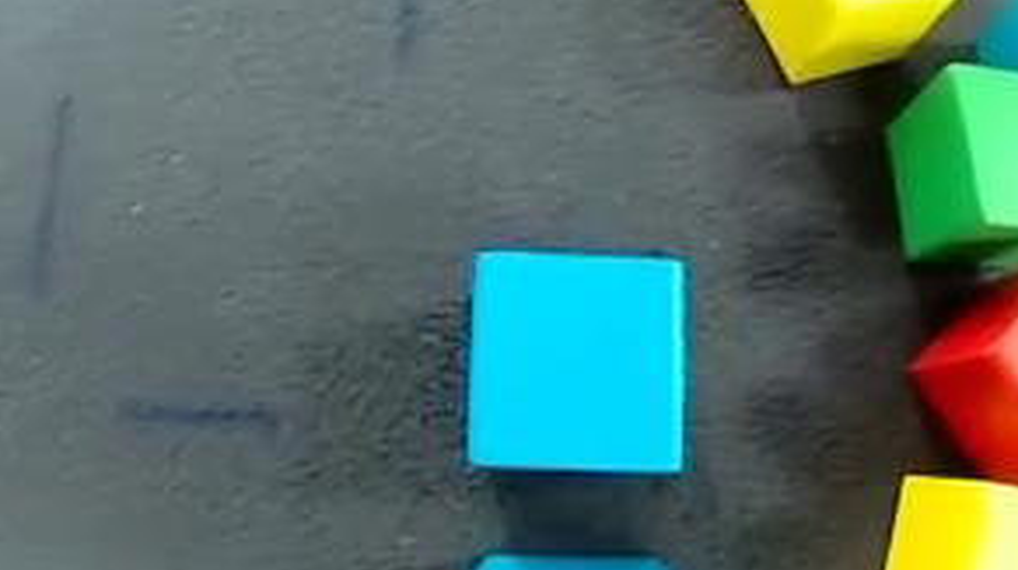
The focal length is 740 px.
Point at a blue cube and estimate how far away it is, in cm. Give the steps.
Position in the image: (578, 330)
Endpoints: (574, 471), (582, 254)
Apparent span = sqrt((582 - 574)^2 + (471 - 254)^2) = 217 px
Real span ≈ 3.0 cm
Depth = focal length * real span / apparent span = 740 * 3.0 / 217 = 10.2 cm
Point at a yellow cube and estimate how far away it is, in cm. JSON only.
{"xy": [991, 564], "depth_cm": 9.9}
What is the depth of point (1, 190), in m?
0.134
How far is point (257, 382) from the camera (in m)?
0.131
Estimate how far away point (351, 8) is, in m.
0.139
